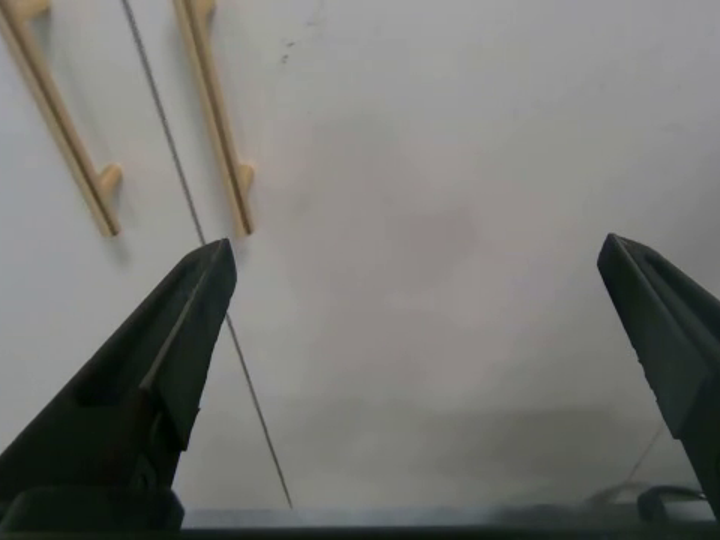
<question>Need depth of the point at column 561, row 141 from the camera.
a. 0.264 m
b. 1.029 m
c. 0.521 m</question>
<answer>a</answer>
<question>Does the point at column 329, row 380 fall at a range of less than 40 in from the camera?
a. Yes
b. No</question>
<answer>a</answer>
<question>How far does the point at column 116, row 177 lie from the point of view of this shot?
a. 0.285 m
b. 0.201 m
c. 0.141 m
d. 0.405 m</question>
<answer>a</answer>
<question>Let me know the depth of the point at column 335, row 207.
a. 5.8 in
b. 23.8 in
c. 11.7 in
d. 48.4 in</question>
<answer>c</answer>
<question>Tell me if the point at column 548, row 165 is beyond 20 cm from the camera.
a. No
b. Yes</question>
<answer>b</answer>
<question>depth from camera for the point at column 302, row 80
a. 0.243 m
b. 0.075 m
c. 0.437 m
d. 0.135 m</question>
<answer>a</answer>
